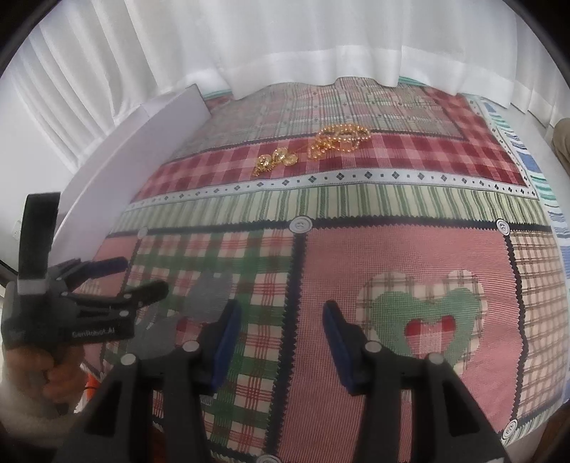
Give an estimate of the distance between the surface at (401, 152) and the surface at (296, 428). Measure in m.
Looks like 0.321 m.

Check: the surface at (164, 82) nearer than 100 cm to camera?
yes

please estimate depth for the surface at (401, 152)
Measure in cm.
About 23.5 cm.

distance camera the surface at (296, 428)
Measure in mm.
Roughly 129 mm from the viewpoint.

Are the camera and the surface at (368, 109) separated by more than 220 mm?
yes

